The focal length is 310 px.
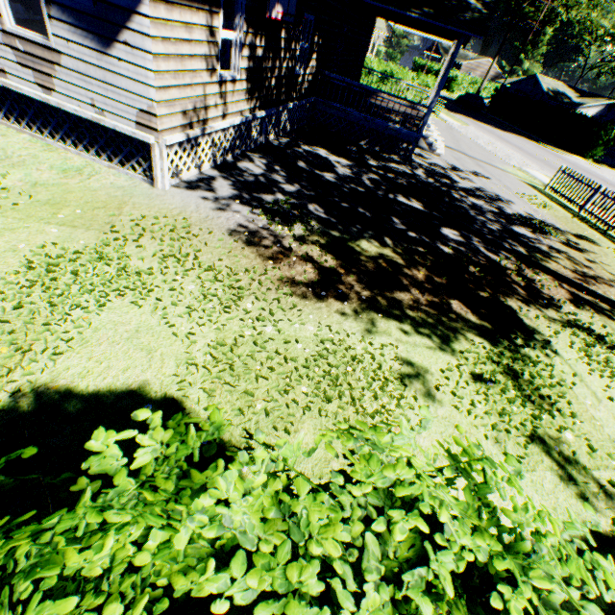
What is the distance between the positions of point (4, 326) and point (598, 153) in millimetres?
43874

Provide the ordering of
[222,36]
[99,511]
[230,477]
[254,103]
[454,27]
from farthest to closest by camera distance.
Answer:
[454,27]
[254,103]
[222,36]
[230,477]
[99,511]

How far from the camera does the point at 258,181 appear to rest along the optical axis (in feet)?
27.5

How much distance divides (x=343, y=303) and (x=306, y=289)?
71 centimetres

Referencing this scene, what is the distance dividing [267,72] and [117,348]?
9.08 m

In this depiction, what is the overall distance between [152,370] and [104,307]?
49.8 inches

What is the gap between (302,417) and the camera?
374 cm

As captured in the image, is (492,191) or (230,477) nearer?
(230,477)

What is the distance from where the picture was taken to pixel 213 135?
25.8 ft

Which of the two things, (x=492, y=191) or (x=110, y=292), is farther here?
(x=492, y=191)

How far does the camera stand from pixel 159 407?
342 centimetres

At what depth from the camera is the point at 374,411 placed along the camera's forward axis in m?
4.02

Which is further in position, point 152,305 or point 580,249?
point 580,249

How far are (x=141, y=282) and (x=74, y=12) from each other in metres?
4.83

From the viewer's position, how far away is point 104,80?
571cm

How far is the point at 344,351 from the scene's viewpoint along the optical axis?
15.4ft

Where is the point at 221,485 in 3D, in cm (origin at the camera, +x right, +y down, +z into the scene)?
(-29, 61, 105)

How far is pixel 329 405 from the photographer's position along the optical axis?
395cm

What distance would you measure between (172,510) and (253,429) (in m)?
2.54

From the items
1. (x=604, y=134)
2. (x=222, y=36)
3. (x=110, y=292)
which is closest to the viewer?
(x=110, y=292)

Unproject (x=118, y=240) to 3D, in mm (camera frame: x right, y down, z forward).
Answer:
(-3224, -1140, 5250)

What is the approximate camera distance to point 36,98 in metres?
6.27

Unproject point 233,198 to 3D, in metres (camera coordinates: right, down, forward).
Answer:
(-1.77, -2.60, 7.32)
